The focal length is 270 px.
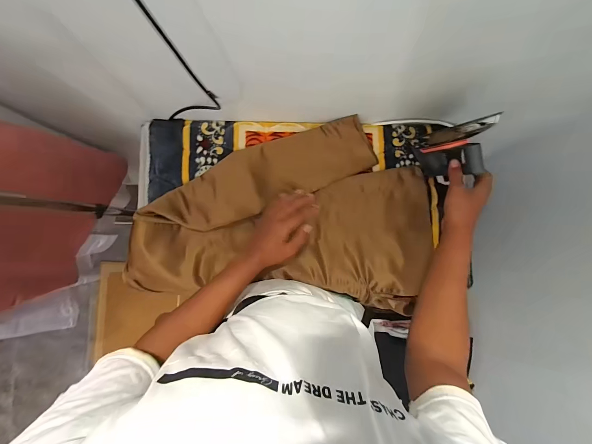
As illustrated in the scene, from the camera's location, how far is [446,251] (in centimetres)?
49.6

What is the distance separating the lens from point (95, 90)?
62.2 centimetres

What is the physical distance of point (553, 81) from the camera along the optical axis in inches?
20.66

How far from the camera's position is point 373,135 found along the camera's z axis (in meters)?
0.660

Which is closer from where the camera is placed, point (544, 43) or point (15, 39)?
point (15, 39)

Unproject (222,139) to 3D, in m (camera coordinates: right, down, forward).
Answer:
(-0.180, -0.203, 0.658)

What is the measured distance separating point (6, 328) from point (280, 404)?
2.883 feet

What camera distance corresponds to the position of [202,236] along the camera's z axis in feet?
2.041

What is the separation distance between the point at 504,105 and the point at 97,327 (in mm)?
2120

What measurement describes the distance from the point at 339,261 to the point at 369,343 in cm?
23.0

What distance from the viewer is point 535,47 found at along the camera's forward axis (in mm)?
552

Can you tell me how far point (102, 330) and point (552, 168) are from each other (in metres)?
2.107

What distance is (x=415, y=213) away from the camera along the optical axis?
0.619 m

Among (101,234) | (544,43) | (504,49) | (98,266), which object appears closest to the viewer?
(544,43)

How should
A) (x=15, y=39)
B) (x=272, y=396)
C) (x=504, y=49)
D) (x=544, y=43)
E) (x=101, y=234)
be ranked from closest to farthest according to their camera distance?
(x=272, y=396) < (x=15, y=39) < (x=544, y=43) < (x=504, y=49) < (x=101, y=234)

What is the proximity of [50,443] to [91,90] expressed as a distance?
0.689 metres

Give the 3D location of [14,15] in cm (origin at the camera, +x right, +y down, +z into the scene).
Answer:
(-48.8, -35.8, 46.1)

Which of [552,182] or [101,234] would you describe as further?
[101,234]

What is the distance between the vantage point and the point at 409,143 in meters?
0.654

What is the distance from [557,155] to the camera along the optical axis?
1.671 feet

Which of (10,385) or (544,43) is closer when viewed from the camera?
(544,43)

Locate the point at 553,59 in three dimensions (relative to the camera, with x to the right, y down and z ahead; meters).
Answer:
(0.508, -0.320, 0.525)

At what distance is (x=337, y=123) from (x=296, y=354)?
1.725 ft
